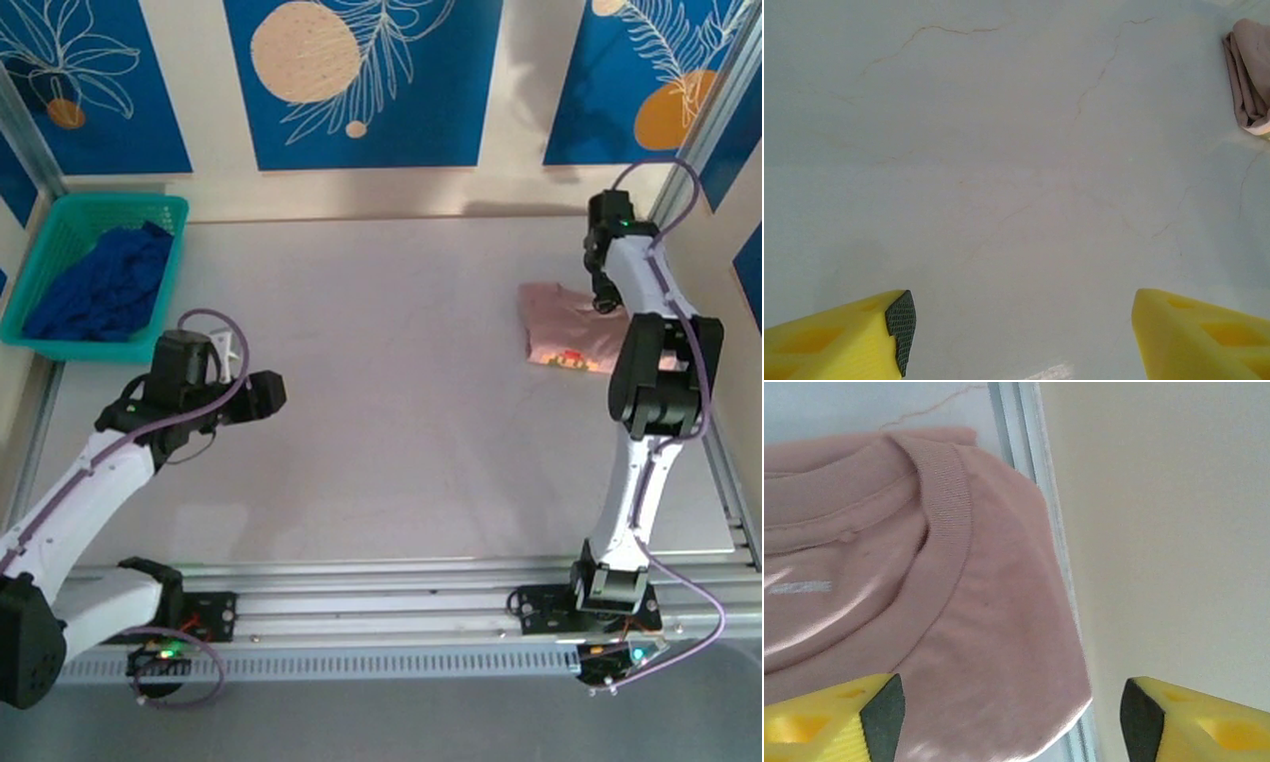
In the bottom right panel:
(1) Please identify which of the spot at pixel column 1133, row 608 and the side rail located at column 1007, row 419 is nearest the camera.
Solution: side rail located at column 1007, row 419
(2) Checking: how far is the spot at pixel column 1109, row 759 from the side rail located at column 1007, row 419? Measure in cm.
Solution: 29.4
(3) From the camera's point of view, which is nearer: the spot at pixel column 1109, row 759 or the spot at pixel column 798, row 727?
Solution: spot at pixel column 798, row 727
(4) depth of the spot at pixel column 1233, row 685
Measure in cm.
Solution: 22.6
(5) Tell me: the spot at pixel column 1074, row 465 or the spot at pixel column 818, row 510, which is nearer the camera?
Solution: spot at pixel column 818, row 510
(6) Checking: how far is the spot at pixel column 1074, row 465 from the spot at pixel column 798, row 727? Measure in cm.
Solution: 23.6
